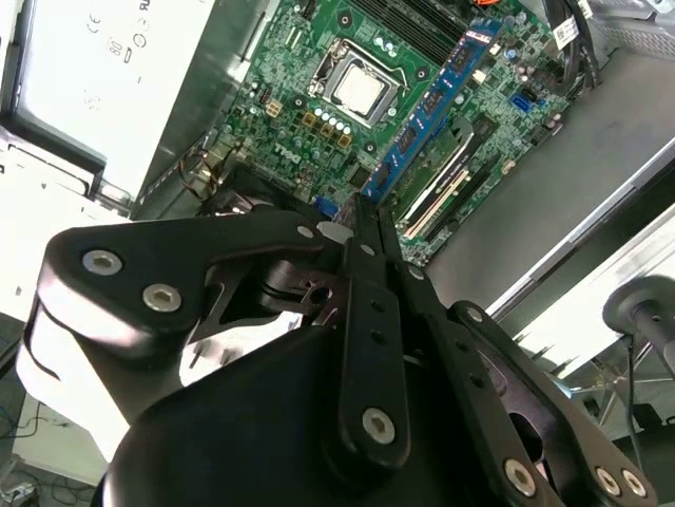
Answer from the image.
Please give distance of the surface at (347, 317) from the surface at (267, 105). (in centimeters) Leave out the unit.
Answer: 31.6
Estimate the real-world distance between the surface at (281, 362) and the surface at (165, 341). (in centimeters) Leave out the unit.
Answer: 2.1
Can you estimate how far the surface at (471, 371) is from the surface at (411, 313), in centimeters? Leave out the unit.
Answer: 2.5
